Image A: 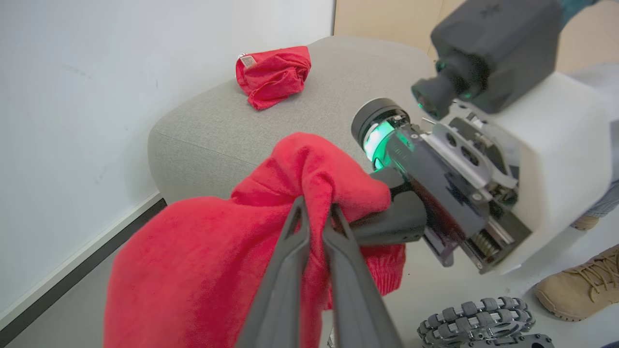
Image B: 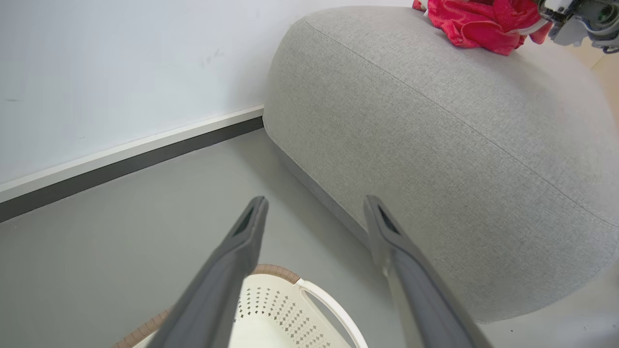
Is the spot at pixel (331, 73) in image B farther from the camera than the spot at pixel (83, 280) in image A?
nope
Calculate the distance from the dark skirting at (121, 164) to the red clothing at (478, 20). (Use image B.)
about 66.8 cm
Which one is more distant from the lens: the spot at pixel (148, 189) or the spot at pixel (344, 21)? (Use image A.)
the spot at pixel (344, 21)
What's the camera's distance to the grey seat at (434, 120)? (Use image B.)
about 27.9 cm
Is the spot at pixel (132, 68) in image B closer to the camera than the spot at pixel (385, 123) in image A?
nope
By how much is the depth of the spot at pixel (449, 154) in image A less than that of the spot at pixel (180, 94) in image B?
33.9 cm
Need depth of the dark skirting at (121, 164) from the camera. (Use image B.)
about 46.5 cm
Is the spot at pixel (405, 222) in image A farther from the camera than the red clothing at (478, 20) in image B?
nope
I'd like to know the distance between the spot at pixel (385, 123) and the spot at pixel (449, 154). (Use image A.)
about 5.6 cm
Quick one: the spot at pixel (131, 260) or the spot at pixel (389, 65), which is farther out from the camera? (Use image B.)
the spot at pixel (131, 260)
